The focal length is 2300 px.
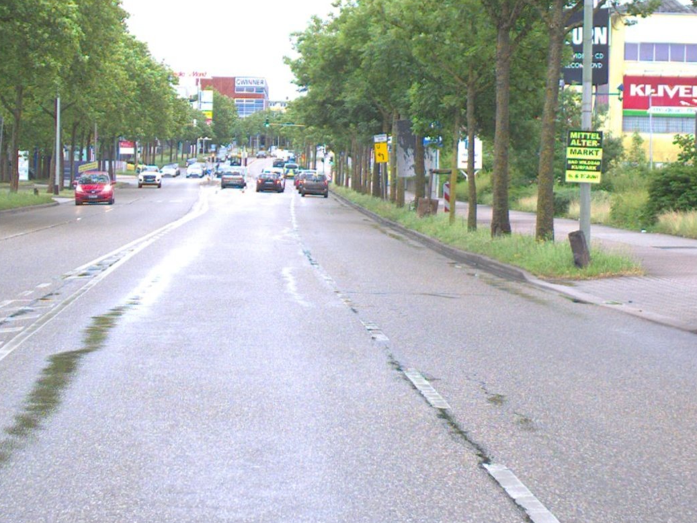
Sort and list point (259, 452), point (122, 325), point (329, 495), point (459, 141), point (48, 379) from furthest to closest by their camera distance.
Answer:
1. point (459, 141)
2. point (122, 325)
3. point (48, 379)
4. point (259, 452)
5. point (329, 495)

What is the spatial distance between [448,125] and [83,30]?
11.8m

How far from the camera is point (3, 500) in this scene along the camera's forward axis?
1069cm

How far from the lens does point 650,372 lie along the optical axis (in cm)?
1854

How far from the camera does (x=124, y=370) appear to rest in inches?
686

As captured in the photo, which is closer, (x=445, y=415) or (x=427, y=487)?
(x=427, y=487)

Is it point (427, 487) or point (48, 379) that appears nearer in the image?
point (427, 487)

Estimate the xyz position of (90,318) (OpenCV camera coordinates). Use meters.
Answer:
(-2.59, 0.58, 23.12)

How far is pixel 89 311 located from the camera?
79.7ft

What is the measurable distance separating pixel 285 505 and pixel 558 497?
56.7 inches

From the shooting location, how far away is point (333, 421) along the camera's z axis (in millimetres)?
14480

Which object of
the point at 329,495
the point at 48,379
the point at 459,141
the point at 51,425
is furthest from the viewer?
the point at 459,141

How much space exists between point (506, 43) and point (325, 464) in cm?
4553

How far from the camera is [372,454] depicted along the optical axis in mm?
12834

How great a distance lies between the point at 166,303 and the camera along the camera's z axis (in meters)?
25.9

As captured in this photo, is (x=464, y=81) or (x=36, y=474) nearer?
(x=36, y=474)

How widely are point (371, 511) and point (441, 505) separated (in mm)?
359

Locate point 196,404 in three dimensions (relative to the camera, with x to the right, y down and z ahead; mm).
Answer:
(-986, 922, 14969)

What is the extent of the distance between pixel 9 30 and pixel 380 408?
50.8 m

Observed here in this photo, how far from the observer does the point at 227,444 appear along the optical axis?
12.9m

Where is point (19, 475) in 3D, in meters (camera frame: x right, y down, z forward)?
(-1.65, 1.07, 11.55)

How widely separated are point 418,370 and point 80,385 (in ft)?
9.96

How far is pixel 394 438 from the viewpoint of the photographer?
13.5m
